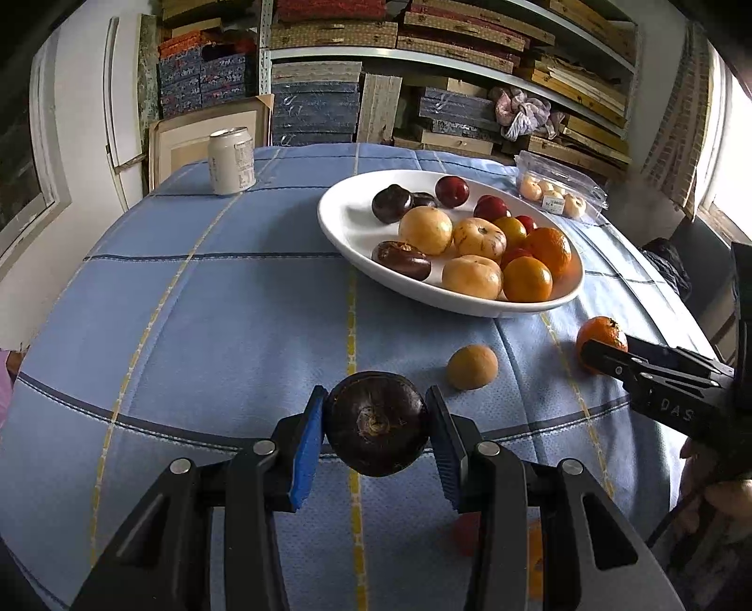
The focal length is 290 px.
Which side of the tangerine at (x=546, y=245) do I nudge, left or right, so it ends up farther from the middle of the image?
Left.
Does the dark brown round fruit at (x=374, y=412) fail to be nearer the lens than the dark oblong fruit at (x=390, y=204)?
No.
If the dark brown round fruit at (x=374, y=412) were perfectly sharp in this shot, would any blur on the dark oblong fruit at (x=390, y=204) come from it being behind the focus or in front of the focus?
Behind the focus.
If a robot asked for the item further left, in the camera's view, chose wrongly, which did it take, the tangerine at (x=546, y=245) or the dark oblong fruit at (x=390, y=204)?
The tangerine.
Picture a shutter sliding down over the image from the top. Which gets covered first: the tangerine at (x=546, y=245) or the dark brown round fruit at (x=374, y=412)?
The tangerine.
